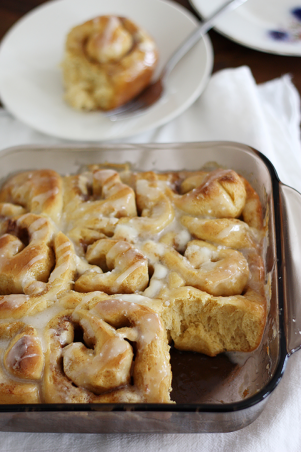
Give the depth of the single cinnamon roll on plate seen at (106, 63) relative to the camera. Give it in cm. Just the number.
57.5
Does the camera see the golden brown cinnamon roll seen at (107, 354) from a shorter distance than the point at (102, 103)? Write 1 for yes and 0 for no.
1
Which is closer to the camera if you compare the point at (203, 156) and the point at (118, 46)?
point at (203, 156)
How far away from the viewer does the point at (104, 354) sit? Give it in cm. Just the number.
37.6
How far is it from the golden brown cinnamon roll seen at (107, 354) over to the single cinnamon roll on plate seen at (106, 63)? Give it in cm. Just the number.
28.7
